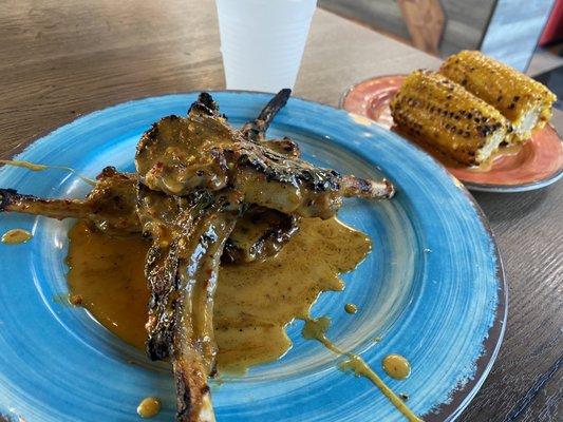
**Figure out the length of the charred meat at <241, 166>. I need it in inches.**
Lengthwise, the charred meat at <241, 166> comes in at around 5.1 in.

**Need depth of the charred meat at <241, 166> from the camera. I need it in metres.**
From where the picture was taken, the charred meat at <241, 166> is about 0.380 m away.

